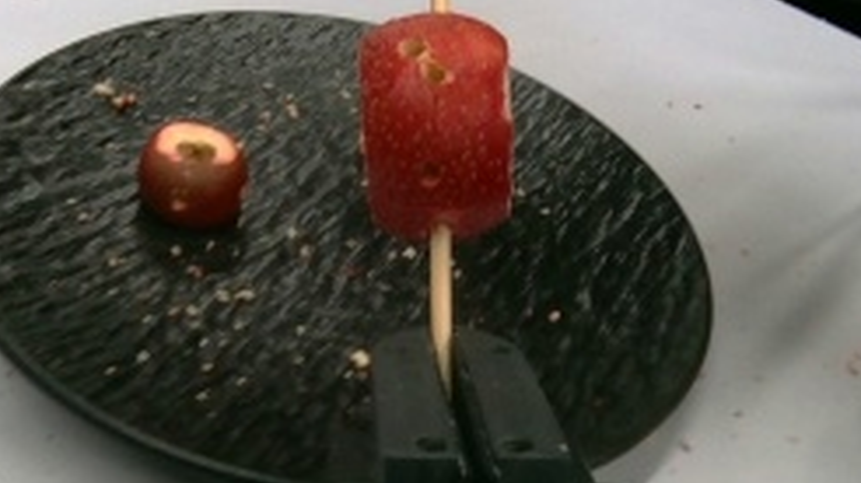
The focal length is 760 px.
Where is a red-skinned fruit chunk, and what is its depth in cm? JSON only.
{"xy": [194, 162], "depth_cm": 20.0}
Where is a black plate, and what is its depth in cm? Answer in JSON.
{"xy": [194, 334], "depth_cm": 17.9}
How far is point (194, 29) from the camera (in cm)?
26.5
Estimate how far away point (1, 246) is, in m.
0.177
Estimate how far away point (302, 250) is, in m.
0.212
